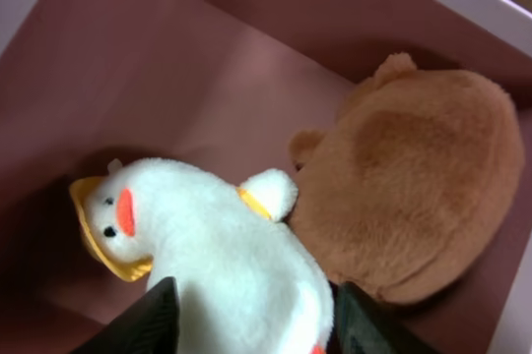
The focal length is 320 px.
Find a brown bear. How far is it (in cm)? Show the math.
Pixel: (425, 177)
Edge pixels: (316, 257), (509, 95)
Apparent span = sqrt((509 - 316)**2 + (257 - 95)**2) = 252 px
Real span ~ 9.4 cm
Depth = focal length * real span / apparent span = 320 * 9.4 / 252 = 11.9 cm
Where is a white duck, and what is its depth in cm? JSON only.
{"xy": [218, 245], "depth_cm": 11.7}
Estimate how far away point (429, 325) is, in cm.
12.5
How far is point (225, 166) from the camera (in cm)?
18.4
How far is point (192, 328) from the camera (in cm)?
10.4
